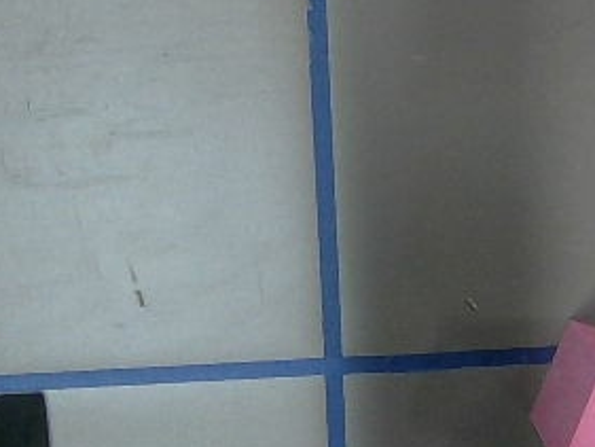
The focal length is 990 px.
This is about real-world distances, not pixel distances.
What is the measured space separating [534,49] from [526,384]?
7.11 inches

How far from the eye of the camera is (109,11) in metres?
0.49

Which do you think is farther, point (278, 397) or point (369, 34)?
point (278, 397)

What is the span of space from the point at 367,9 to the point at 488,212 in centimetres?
12.3

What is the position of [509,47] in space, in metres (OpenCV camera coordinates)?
(0.107, -0.089, 0.497)

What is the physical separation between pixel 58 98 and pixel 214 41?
0.09 meters

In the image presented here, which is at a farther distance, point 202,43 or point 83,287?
point 83,287

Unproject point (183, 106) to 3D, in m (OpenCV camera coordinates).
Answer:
(-0.059, -0.060, 0.504)

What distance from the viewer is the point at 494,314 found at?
53.4 cm

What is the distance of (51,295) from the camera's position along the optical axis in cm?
53.0

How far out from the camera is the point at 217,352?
0.54 metres

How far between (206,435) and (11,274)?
0.14m

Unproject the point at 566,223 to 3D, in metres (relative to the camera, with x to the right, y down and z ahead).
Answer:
(0.140, 0.000, 0.521)

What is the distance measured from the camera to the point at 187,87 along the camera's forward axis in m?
0.50

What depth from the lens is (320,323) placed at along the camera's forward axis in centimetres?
53.4

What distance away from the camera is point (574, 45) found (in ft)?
1.63

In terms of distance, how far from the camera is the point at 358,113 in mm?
505

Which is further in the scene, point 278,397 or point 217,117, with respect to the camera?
point 278,397

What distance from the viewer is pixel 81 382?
54.3 cm

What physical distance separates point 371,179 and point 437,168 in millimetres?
34

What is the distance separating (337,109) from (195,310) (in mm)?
132
